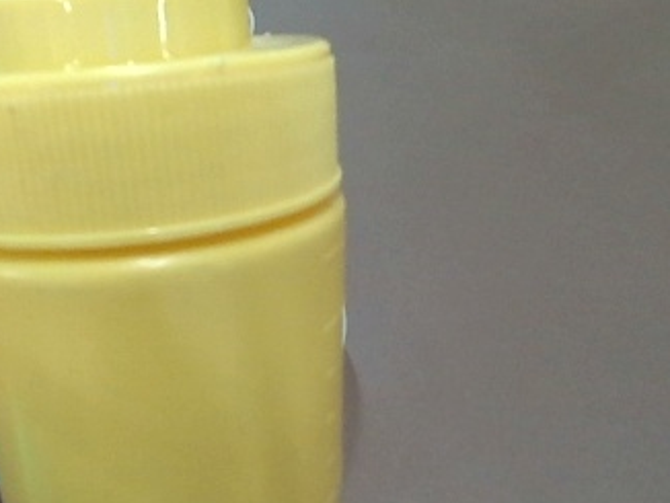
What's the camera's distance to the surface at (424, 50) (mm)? 606mm
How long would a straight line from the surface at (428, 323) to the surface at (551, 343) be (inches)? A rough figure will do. 2in
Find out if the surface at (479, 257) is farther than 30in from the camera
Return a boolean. false
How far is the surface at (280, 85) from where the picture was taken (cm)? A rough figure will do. 8cm
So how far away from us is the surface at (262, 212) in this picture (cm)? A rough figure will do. 8cm
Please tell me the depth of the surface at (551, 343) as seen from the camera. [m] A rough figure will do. 0.39m
